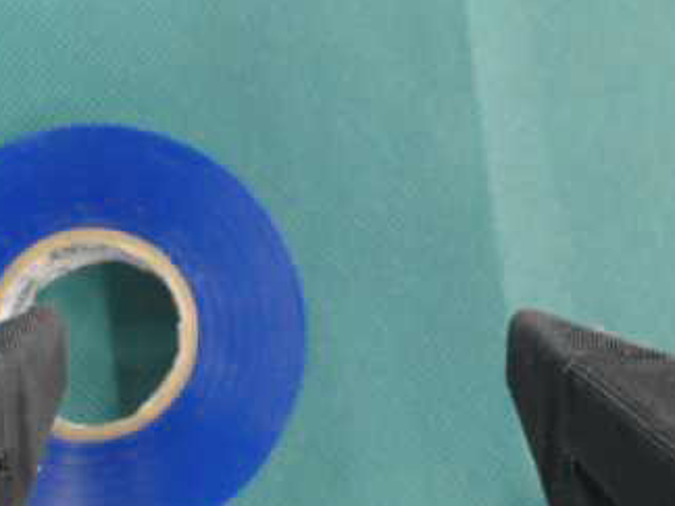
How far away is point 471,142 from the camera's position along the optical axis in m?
0.26

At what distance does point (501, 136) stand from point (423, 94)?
0.02 metres

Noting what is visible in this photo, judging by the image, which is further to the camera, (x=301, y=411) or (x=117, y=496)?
(x=301, y=411)

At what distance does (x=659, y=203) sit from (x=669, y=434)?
0.474ft

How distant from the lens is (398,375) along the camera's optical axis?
24.7cm

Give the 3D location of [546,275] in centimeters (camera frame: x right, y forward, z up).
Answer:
(3.9, 25.2, -0.4)

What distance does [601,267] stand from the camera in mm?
253

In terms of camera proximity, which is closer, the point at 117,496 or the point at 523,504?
the point at 117,496

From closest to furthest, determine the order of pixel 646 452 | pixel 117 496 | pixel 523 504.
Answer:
pixel 646 452, pixel 117 496, pixel 523 504

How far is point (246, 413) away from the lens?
0.23m

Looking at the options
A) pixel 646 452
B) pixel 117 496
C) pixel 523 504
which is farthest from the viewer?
pixel 523 504

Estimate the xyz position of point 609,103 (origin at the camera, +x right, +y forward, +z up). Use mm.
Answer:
(52, 259, 29)

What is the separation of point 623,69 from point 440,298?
0.188ft

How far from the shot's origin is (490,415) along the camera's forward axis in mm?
247

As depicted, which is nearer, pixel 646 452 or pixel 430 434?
pixel 646 452

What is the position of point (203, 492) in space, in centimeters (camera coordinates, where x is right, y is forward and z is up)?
(-2.3, 22.4, -4.1)

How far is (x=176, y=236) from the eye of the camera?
23.1cm

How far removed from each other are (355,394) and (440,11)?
0.08 meters

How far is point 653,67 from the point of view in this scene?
10.25 inches

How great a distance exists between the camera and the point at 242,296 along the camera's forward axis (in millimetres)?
230

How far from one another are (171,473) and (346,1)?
0.321ft

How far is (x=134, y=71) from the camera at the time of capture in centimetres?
25.4
